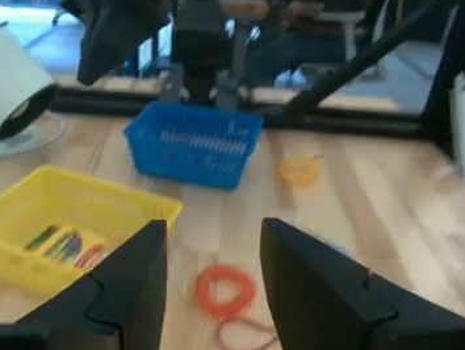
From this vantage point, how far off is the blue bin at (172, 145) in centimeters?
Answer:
48.6
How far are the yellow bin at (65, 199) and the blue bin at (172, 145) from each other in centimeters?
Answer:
13.6
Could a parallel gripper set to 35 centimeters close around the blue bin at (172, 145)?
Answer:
yep
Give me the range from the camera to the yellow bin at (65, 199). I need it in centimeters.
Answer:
41.9
